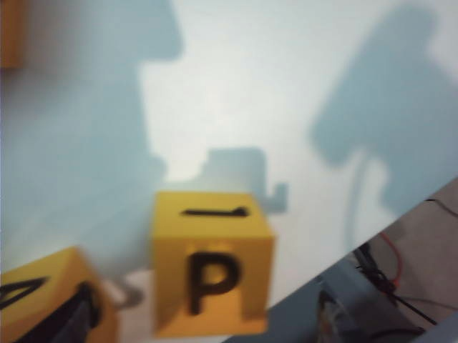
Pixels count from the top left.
How far forward must the end effector still travel before its fingertips draw level with the block at column 212, row 239? Round it. Don't use digits.
Answer:
Four centimetres.
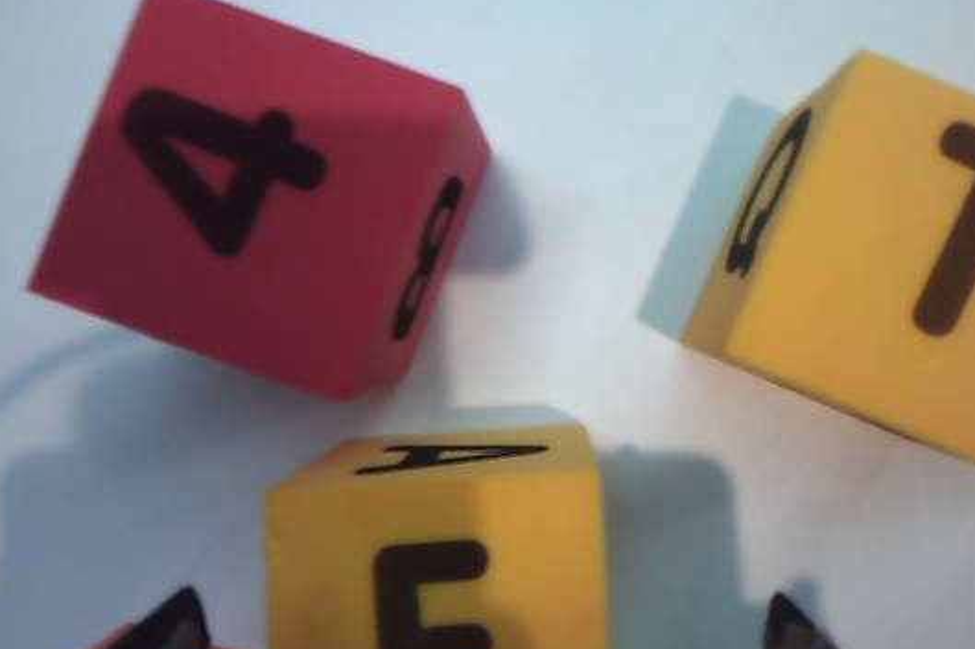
How far forward must the end effector still travel before its fingertips draw level with the block at column 264, row 211? Round it. Don't use digits.
Answer:
Five centimetres.
